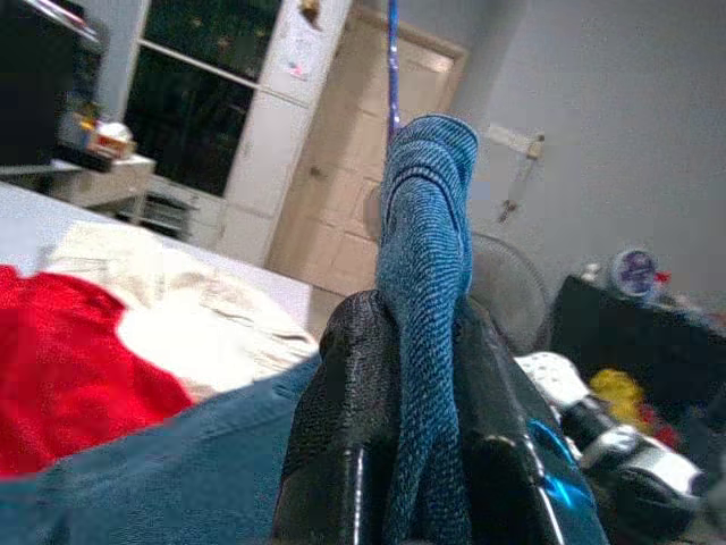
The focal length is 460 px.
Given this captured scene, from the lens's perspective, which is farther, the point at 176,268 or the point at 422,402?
the point at 176,268

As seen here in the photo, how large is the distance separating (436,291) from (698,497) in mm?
402

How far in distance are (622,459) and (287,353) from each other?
41.0cm

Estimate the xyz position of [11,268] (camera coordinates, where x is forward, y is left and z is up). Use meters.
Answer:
(0.519, 0.401, 0.005)

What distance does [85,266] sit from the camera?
26.47 inches

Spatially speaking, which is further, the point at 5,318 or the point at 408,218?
the point at 5,318

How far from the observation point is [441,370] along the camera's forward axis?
61 millimetres

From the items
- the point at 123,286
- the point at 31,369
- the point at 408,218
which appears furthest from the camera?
the point at 123,286

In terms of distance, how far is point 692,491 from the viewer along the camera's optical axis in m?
0.350

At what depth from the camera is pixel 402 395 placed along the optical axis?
0.200 feet

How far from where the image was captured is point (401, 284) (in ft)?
0.240

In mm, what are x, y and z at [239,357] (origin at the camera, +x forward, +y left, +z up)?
(560, 152, -103)

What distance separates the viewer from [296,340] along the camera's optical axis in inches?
26.93

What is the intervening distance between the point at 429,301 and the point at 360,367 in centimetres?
1.4

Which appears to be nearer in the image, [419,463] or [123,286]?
[419,463]

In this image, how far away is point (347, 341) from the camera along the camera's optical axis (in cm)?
7.0

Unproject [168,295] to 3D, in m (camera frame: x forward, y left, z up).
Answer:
(0.650, 0.279, -0.033)

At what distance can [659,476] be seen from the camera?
362 millimetres

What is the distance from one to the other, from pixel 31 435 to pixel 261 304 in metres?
0.381

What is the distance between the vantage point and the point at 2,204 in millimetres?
878

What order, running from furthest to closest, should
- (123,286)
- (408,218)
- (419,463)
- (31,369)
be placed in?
(123,286), (31,369), (408,218), (419,463)

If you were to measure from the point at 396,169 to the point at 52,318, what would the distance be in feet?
1.497

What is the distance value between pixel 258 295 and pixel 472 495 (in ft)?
2.306
